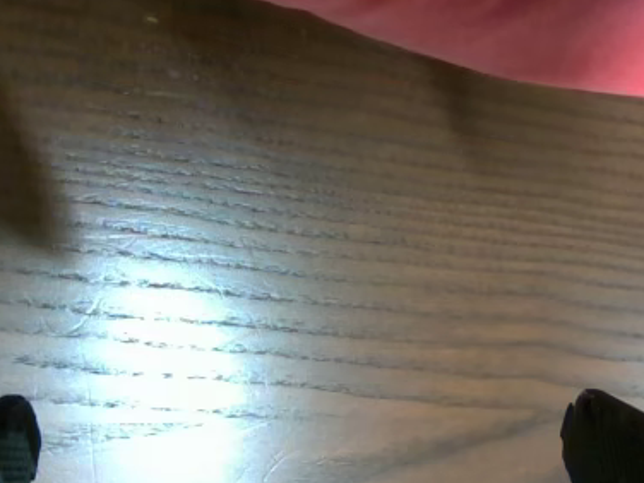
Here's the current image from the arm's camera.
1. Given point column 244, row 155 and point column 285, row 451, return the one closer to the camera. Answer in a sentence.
Weighing point column 244, row 155 against point column 285, row 451 for camera distance, the nearer is point column 244, row 155.
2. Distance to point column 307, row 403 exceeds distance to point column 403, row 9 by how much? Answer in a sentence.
Along the optical axis, point column 307, row 403 is offset behind point column 403, row 9 by 3.9 cm.
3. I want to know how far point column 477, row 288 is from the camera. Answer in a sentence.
In camera coordinates, point column 477, row 288 has a depth of 15.3 cm.
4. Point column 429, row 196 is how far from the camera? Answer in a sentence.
The image puts point column 429, row 196 at a depth of 13.8 cm.
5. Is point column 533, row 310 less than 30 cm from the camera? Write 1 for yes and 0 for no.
1
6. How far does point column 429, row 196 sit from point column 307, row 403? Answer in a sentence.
Measured in 3D, the distance from point column 307, row 403 to point column 429, row 196 is 6.5 cm.
